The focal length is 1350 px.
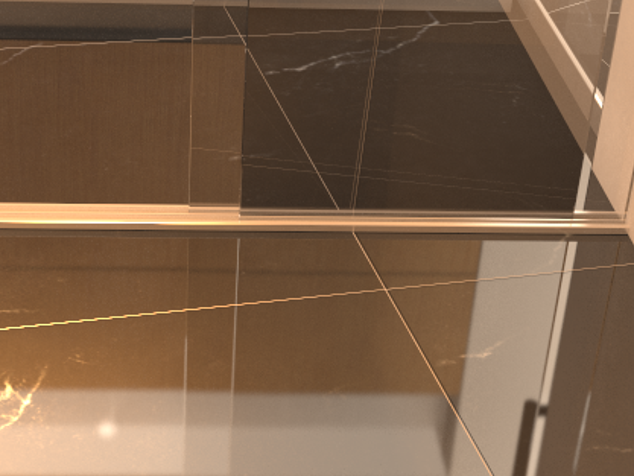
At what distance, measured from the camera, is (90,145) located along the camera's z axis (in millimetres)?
3273

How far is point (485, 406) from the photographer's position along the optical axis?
8.27 feet

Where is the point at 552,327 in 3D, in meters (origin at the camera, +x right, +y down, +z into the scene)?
(0.47, 0.18, 2.75)

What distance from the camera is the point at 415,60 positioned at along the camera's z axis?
2814 millimetres

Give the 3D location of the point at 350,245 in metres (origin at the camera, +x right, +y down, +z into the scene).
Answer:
(0.07, 0.02, 2.96)

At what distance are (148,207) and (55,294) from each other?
0.36 meters

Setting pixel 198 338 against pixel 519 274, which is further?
pixel 519 274

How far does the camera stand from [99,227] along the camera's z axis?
2.94 m

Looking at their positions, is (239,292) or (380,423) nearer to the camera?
(380,423)

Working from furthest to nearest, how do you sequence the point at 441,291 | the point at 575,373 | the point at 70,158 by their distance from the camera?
1. the point at 70,158
2. the point at 441,291
3. the point at 575,373

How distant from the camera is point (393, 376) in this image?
2579 millimetres

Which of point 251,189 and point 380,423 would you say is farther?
point 251,189

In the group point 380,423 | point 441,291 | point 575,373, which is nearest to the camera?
point 380,423

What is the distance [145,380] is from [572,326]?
0.87m

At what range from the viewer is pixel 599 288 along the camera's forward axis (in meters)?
2.89

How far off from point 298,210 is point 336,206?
0.08 m

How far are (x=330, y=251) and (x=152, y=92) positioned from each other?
2.86 ft

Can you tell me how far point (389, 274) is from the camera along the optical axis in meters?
2.87

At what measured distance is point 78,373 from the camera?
99.1 inches

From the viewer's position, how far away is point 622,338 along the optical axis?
2736 millimetres

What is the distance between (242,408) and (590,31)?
1.08 metres

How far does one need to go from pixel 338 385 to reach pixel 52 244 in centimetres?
74

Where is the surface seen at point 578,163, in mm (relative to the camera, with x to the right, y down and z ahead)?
(570, -164, 2983)
